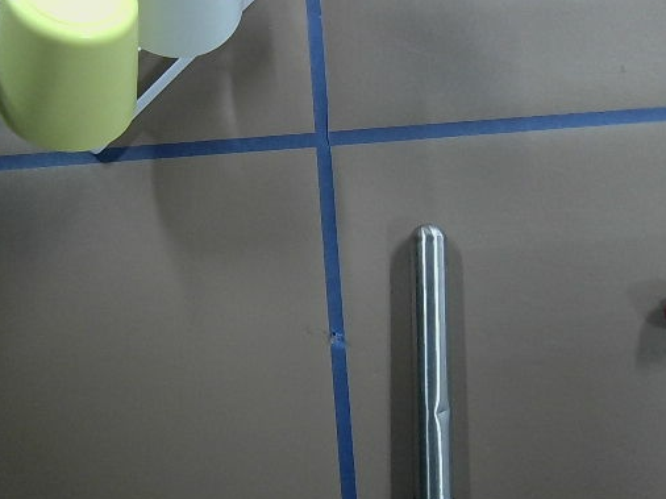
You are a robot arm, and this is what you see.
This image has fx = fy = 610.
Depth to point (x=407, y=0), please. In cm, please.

41.6 cm

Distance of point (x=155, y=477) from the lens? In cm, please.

40.0 cm

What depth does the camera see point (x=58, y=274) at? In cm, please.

40.3 cm

